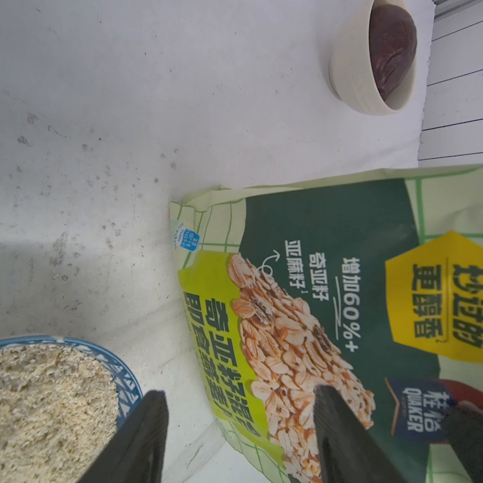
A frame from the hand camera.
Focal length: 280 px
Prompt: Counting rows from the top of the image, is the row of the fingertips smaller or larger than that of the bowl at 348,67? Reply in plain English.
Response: The row number is larger for the fingertips.

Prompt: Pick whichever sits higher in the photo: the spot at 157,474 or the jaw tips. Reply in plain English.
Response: In the photo, the jaw tips appear higher than the spot at 157,474.

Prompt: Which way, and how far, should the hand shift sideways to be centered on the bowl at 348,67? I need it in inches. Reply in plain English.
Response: The lateral offset of the bowl at 348,67 from the gripper fingertips is 4.7 inches right.

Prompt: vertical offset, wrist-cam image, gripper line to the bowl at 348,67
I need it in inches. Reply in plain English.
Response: In the wrist view, the vertical jog that puts the tool tip in line with the bowl at 348,67 is 4.1 inches up.

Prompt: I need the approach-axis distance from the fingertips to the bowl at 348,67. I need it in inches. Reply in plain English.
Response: In the gripper's forward direction, the gap from the tips to the bowl at 348,67 measures 10.3 inches.

